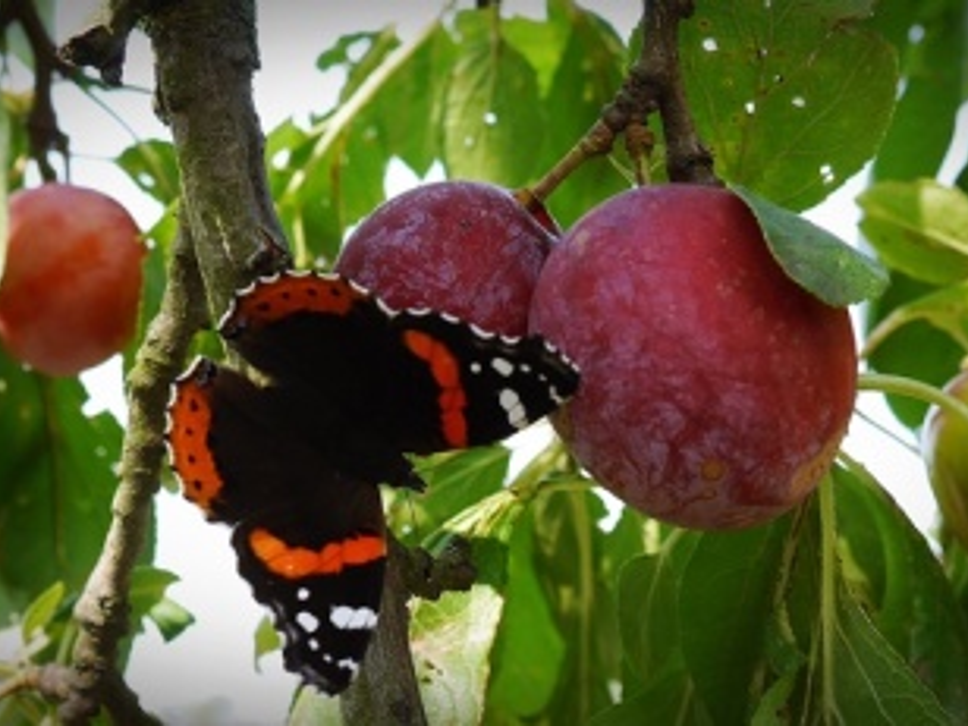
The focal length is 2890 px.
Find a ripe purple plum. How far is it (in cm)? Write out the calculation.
Location: (696, 359)
Edges: (605, 202), (784, 510)
Size in the image = sqrt((784 - 605)^2 + (510 - 202)^2) = 356 px
True size: about 4.1 cm
Distance from the camera = focal length * true size / size in the image = 2890 * 4.1 / 356 = 33.3 cm
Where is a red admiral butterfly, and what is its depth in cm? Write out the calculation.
Location: (337, 441)
Edges: (246, 579), (425, 312)
Size in the image = sqrt((425 - 246)^2 + (579 - 312)^2) = 321 px
True size: about 3.7 cm
Distance from the camera = focal length * true size / size in the image = 2890 * 3.7 / 321 = 33.3 cm
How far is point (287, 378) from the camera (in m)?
0.336
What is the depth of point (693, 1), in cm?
37.2
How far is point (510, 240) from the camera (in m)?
0.350
